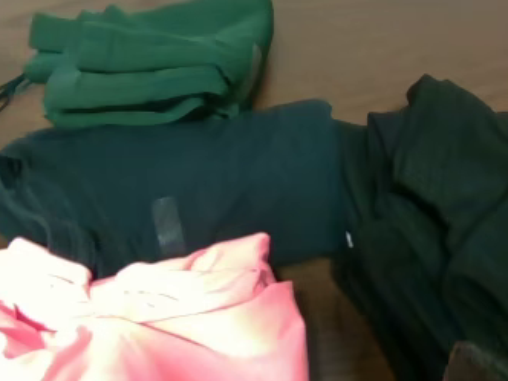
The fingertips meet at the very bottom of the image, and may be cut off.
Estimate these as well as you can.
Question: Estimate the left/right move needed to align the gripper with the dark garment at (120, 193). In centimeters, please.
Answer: Left: 4.3 centimeters.

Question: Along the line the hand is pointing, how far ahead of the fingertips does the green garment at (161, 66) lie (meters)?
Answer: 0.234 meters.

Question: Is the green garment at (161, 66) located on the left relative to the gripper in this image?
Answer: Yes.

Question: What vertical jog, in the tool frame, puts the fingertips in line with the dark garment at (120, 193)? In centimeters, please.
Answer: Down: 3.6 centimeters.

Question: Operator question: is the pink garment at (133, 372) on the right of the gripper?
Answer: No.

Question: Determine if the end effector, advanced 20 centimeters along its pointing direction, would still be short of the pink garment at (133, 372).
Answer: No.

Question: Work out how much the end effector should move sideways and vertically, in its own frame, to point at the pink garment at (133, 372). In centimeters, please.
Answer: Left: 2.6 centimeters / down: 7.0 centimeters.

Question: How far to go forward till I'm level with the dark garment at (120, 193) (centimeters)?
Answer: 16.7 centimeters.

